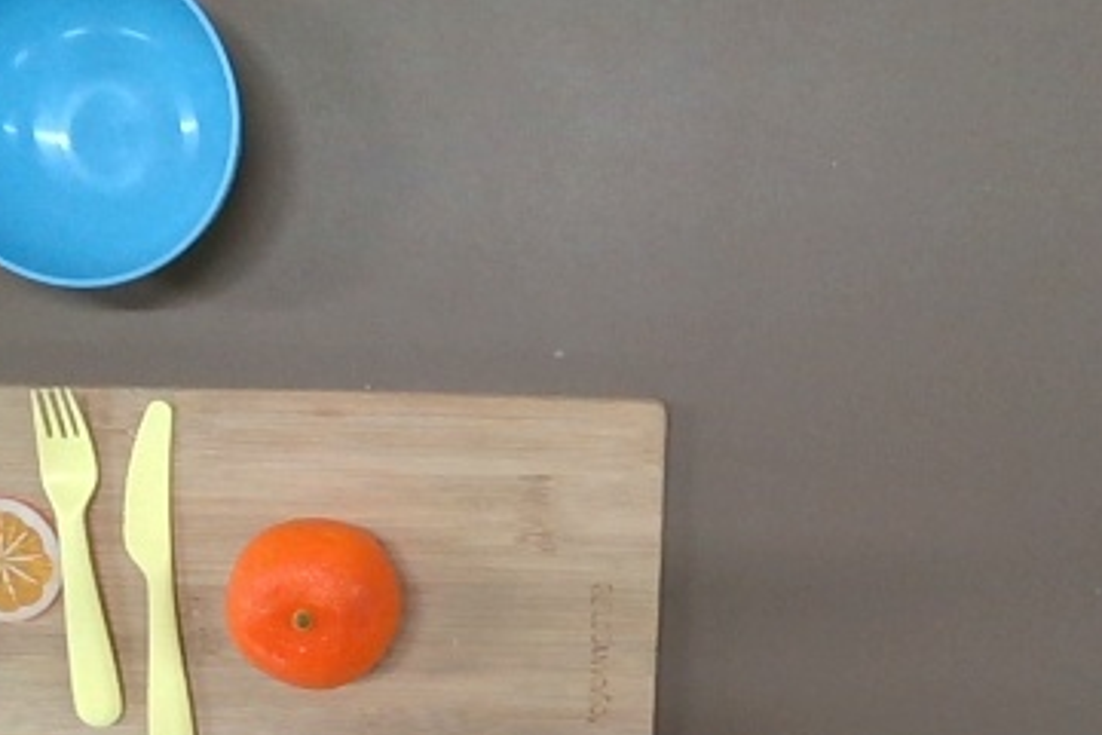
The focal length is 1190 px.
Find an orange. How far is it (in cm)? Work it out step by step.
Position in the image: (313, 583)
Edge pixels: (228, 603), (402, 603)
Size in pixels = 402 - 228 = 174 px
Physical size ≈ 7.4 cm
Distance = focal length · physical size / size in pixels = 1190 · 7.4 / 174 = 50.6 cm
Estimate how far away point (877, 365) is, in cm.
54.3
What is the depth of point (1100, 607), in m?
0.564
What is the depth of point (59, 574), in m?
0.549
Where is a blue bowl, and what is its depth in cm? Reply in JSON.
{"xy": [68, 84], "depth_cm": 51.0}
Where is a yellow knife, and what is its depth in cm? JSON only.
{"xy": [151, 503], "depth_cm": 54.4}
